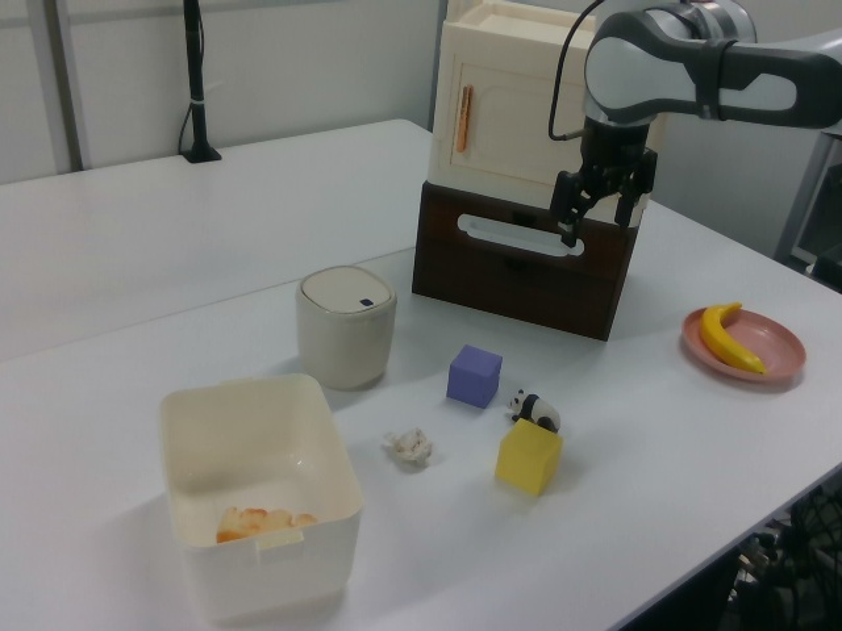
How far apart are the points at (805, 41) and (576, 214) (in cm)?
37.0
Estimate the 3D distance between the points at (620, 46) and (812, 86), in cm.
18.0
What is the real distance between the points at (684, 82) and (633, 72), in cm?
5.1
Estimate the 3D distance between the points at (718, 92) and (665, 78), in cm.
5.4
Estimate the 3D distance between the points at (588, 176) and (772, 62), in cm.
32.7
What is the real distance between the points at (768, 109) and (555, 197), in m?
0.34
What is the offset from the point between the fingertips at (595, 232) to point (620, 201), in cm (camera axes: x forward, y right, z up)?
0.5, 3.4, 4.0
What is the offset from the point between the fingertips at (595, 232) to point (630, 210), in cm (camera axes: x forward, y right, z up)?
-0.4, 4.5, 2.7
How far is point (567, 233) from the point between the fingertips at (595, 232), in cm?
5.9
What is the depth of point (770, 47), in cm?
66.2
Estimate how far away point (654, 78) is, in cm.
72.9
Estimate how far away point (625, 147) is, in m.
0.93
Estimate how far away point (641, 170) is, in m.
1.02
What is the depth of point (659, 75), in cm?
72.5
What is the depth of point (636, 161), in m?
0.95
